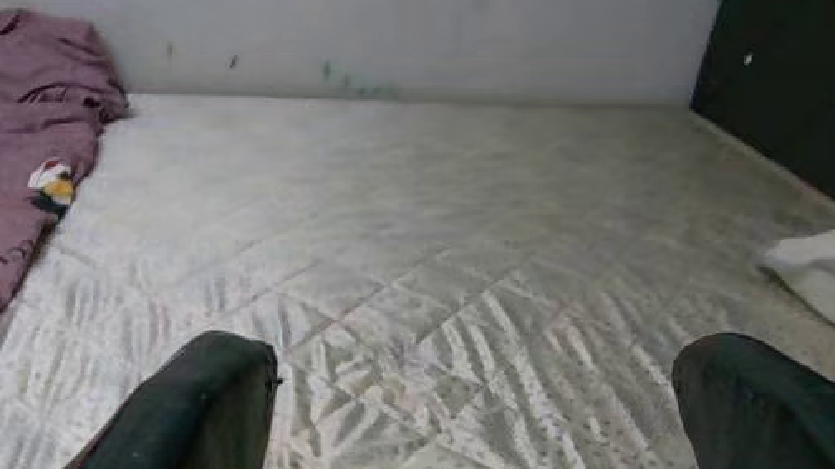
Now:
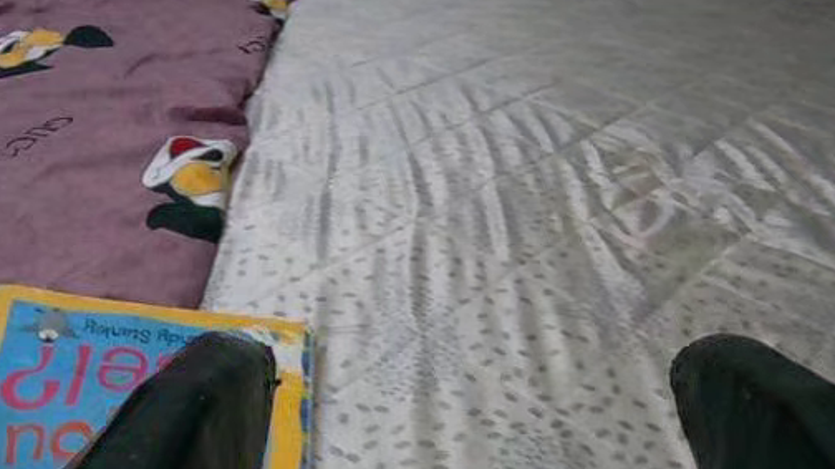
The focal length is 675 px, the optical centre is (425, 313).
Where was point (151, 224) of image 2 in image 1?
out of view
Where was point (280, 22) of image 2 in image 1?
[61, 210]
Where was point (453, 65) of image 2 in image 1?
[220, 251]
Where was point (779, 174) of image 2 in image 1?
[488, 360]
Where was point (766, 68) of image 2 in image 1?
[524, 224]
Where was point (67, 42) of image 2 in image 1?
out of view
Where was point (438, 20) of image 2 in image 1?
[225, 191]
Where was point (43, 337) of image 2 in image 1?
out of view
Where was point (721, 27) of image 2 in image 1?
[500, 173]
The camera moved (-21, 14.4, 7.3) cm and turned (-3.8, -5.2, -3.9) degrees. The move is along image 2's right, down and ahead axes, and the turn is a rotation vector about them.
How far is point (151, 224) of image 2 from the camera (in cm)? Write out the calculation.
Match in image 1: out of view, so can't triangulate
Depth by eye ~ 46.0 cm
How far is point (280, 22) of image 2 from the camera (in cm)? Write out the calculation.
Match in image 1: (61, 210)
Lens distortion: small
Corrected for the turn = (61, 210) rotated by (3.8, 5.2, 3.9) degrees = (141, 147)
Parallax in x = 141 - 280 = -139 px
Pixels from centre = 141 - 425 = -284 px
Depth = (focal length * move right - pixels from centre * move ahead) / parallax = (675 * (-21) - (-284) * 7.3) / (-139) = (-14175 - (-2073.2)) / (-139) = -12101.8 / (-139) = 87.1 cm
